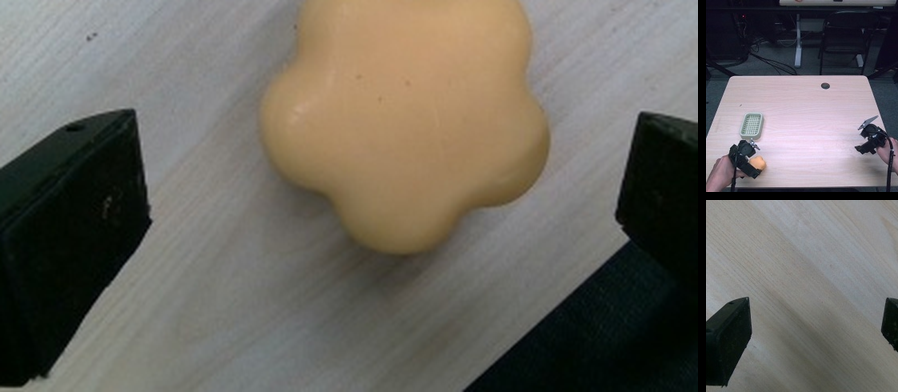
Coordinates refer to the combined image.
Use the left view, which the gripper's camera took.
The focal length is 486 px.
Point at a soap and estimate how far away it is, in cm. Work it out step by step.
Pixel: (404, 105)
Opposite edges: (259, 110), (542, 110)
Size in pixels = 542 - 259 = 283 px
True size: about 6.1 cm
Depth = focal length * true size / size in pixels = 486 * 6.1 / 283 = 10.5 cm
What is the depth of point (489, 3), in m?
0.101
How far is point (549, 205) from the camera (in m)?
0.137
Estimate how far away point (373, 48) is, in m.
0.099
